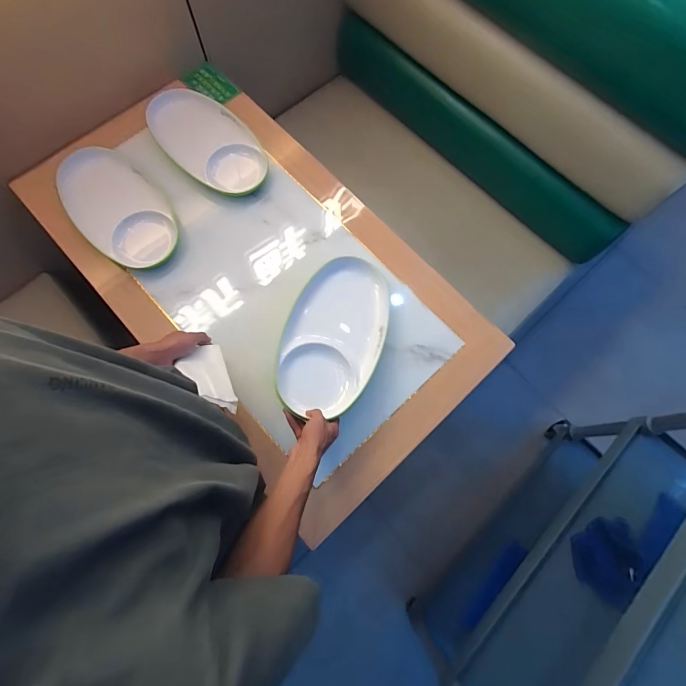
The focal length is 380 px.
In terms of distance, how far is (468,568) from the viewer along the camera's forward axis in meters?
1.242

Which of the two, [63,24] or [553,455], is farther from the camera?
[553,455]

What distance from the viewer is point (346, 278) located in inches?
30.62

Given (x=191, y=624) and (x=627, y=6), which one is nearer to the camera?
(x=191, y=624)

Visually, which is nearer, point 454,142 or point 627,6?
point 627,6

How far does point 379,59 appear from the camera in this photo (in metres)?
1.255

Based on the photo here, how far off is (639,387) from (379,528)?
1.431 meters

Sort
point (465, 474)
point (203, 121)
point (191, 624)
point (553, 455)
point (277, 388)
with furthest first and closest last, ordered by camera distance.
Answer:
point (465, 474) → point (553, 455) → point (203, 121) → point (277, 388) → point (191, 624)

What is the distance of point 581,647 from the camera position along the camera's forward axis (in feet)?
2.419

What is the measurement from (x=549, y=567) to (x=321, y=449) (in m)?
0.718

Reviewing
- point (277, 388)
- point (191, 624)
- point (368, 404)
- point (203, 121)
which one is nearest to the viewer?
point (191, 624)

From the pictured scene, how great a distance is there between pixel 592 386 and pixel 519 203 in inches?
49.82

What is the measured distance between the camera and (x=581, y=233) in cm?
102.7

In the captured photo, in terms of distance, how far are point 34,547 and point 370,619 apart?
131.7cm

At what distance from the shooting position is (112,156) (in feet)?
2.891

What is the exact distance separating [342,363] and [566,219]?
2.627ft

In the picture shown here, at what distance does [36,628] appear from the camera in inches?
5.99

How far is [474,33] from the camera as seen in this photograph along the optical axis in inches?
38.92

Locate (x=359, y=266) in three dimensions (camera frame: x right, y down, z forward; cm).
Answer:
(3.5, -16.0, 78.5)

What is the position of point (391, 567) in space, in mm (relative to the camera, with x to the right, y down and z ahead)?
(171, 793, 1323)

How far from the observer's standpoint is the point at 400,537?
4.591 feet

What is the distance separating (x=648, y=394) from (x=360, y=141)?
1731 mm

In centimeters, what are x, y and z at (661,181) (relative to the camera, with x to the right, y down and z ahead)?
(71.2, -36.1, 83.9)
